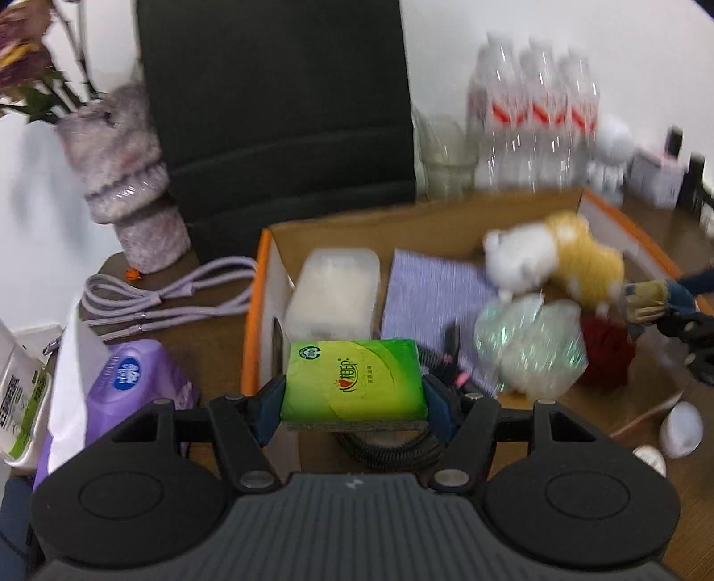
From the lens, the cardboard box near (263, 286) is about 8.9 inches away.
Ranking the surface at (497, 279) and the surface at (75, 251) by depth, the farther comes out as the surface at (75, 251).
From the viewpoint of this photo, the surface at (546, 271) is 10.0 inches away.
Of the surface at (458, 416) and the surface at (424, 18), the shallower in depth is the surface at (458, 416).
